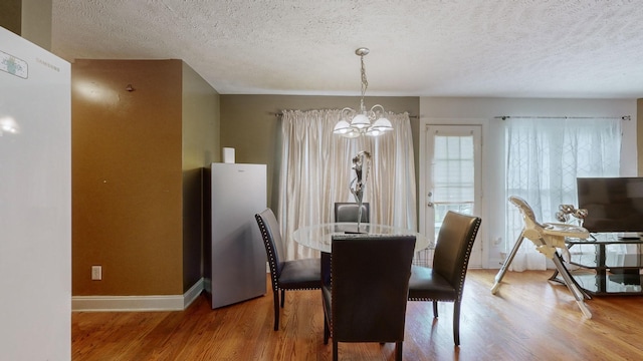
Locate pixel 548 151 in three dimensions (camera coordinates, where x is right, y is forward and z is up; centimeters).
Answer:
(297, 351, 37)

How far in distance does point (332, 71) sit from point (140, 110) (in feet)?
5.99

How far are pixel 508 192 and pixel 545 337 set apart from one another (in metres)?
1.95

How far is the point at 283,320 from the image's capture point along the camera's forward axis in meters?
2.33

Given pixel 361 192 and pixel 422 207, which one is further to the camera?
pixel 422 207

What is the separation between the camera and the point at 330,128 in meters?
3.45

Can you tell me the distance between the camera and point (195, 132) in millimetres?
2732

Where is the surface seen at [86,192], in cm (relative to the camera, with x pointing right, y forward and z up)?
(-209, 239, -10)

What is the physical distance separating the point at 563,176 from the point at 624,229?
0.82 m

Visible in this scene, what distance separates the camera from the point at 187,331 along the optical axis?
216 cm

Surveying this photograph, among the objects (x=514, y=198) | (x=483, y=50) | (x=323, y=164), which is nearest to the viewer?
(x=483, y=50)

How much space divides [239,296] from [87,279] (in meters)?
1.36

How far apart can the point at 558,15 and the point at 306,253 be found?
3.13 metres

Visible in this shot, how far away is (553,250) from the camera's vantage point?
8.51ft

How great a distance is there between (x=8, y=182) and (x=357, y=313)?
5.09 feet

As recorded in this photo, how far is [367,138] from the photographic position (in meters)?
3.47

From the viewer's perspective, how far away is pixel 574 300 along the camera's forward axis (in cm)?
270

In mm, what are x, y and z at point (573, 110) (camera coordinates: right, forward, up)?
(3367, 3588, 934)

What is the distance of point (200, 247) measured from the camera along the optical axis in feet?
9.35

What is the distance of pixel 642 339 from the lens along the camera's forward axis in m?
2.05

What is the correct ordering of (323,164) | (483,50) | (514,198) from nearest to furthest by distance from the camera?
(483,50), (514,198), (323,164)

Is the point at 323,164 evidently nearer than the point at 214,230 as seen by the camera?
No

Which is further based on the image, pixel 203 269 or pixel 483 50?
pixel 203 269
